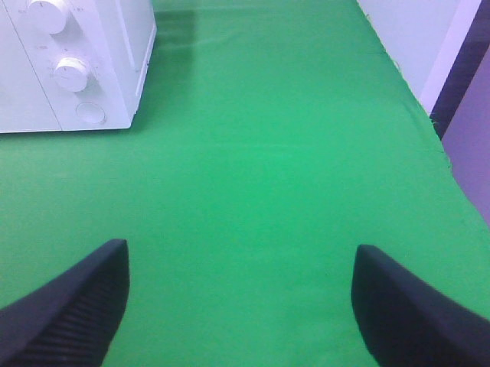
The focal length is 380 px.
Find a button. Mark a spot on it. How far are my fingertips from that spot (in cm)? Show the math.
Where the fingertips would meet: pixel (246, 268), depth ~ 12.0 cm
Button: pixel (90, 113), depth ~ 50.1 cm
Forward = object depth - fingertip depth = 50.1 - 12.0 = 38.1 cm
Right of the fingertips ~ -20.2 cm
Down from the fingertips ~ -10.4 cm
Straight-line distance = sqrt(forward**2 + right**2 + down**2) = sqrt(38.1**2 + (-20.2)**2 + (-10.4)**2) = 44.4 cm
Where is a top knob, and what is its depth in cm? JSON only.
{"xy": [47, 11], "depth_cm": 39.0}
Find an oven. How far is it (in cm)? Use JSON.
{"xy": [115, 46], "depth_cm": 46.7}
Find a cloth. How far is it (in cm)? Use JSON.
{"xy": [260, 168], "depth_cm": 48.2}
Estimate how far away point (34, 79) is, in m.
0.463
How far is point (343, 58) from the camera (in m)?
0.658
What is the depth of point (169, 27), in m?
0.739
